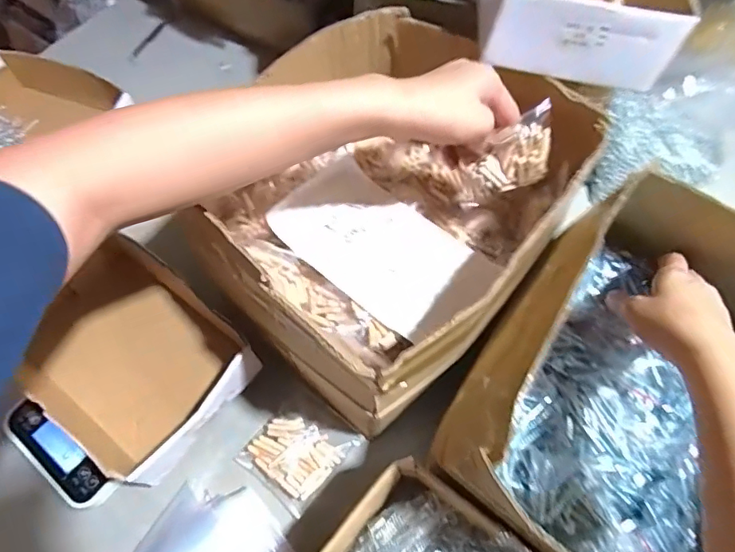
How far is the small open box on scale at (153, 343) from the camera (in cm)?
51.1
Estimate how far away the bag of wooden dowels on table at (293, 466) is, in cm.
52.7
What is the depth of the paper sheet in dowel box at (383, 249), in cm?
50.5
